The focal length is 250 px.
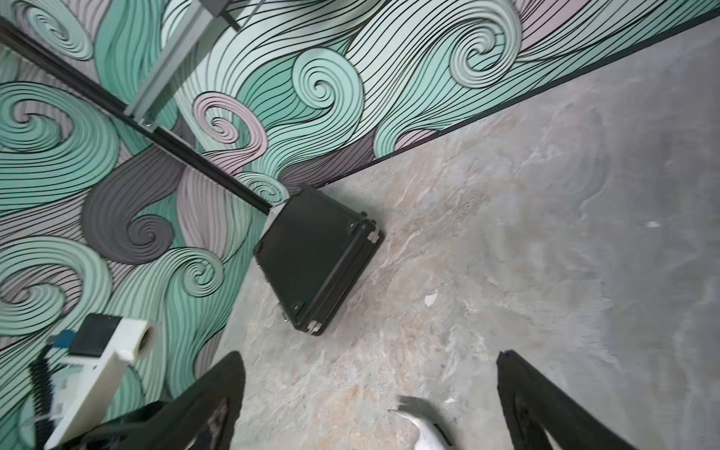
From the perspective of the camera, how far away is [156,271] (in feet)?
2.014

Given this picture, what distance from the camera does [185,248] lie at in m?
0.672

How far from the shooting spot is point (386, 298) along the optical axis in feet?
1.303

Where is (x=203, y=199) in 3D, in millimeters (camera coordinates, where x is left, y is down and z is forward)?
(474, -63, 733)

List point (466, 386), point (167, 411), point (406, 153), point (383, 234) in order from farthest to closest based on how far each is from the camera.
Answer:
point (406, 153), point (383, 234), point (466, 386), point (167, 411)

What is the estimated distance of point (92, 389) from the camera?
185mm

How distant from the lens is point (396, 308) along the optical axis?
37.8cm

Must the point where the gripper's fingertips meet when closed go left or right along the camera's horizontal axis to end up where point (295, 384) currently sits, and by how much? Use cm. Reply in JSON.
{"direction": "left", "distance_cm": 11.9}

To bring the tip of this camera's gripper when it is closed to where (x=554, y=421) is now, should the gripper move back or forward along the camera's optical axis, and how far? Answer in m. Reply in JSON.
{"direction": "back", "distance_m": 0.027}

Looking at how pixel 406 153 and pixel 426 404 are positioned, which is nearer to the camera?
pixel 426 404

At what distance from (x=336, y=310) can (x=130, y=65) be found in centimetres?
64.8

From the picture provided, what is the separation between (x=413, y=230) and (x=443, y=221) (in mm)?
53

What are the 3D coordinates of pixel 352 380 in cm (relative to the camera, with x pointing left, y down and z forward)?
(2.0, 21.2, 36.3)

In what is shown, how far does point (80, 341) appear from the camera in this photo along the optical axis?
20.3cm

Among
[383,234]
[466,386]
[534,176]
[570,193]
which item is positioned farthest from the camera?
[383,234]

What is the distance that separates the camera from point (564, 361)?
0.245m

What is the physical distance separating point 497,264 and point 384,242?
0.617 ft

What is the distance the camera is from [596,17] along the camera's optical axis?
371mm

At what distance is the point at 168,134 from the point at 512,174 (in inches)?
32.31

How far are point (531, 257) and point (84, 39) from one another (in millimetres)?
880

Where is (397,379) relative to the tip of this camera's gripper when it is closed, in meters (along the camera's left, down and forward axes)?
(-0.040, 0.138, 0.231)

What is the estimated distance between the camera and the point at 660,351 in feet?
0.701

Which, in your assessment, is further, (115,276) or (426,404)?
(115,276)

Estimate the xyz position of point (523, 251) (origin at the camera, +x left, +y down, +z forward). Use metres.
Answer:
(-0.196, 0.034, 0.315)

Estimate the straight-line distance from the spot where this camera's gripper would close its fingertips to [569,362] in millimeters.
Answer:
255

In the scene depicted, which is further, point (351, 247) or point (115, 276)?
point (115, 276)

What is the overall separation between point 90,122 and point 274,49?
0.477m
